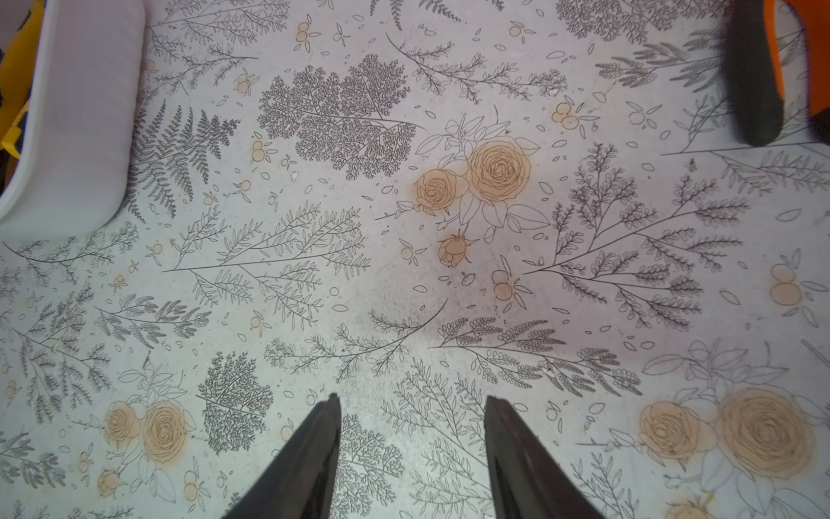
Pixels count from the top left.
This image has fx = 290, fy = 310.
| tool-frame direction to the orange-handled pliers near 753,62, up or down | up |
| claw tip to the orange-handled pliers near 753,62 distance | 0.24 meters |
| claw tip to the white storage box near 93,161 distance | 0.27 meters |
